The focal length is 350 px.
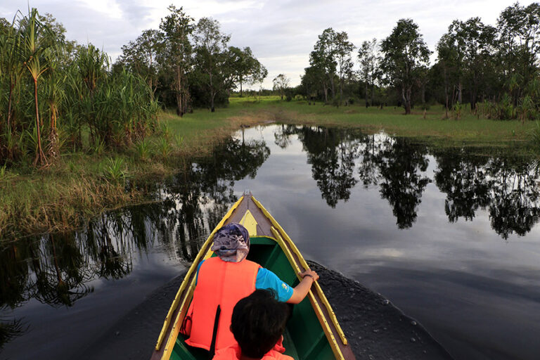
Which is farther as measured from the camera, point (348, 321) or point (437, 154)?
point (437, 154)

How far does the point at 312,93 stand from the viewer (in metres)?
70.6

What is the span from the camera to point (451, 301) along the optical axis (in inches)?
187

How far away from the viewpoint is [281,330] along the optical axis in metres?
1.95

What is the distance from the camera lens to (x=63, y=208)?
297 inches

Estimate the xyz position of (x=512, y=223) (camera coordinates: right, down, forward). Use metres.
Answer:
(5.33, 0.95, 7.75)

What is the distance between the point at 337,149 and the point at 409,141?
452 centimetres

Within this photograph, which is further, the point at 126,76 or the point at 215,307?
the point at 126,76

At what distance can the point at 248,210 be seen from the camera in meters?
5.73

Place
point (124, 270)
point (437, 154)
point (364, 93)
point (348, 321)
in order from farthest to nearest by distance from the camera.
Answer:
1. point (364, 93)
2. point (437, 154)
3. point (124, 270)
4. point (348, 321)

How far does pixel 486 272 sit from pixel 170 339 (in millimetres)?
5044

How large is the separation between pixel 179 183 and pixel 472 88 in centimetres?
4622

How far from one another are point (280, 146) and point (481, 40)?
32.9 m

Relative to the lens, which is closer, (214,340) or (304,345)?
(214,340)

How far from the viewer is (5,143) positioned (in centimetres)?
921

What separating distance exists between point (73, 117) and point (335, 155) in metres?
11.3

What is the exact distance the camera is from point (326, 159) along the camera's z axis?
16.4m

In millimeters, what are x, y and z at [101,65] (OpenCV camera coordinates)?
(-5324, -3635, 11164)

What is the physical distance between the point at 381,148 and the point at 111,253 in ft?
50.9

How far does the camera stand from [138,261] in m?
6.12

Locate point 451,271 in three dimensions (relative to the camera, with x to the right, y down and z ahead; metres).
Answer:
(2.90, 1.46, 5.66)

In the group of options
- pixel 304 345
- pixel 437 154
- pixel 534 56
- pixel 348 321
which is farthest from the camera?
pixel 534 56

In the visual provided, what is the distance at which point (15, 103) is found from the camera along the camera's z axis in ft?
29.8
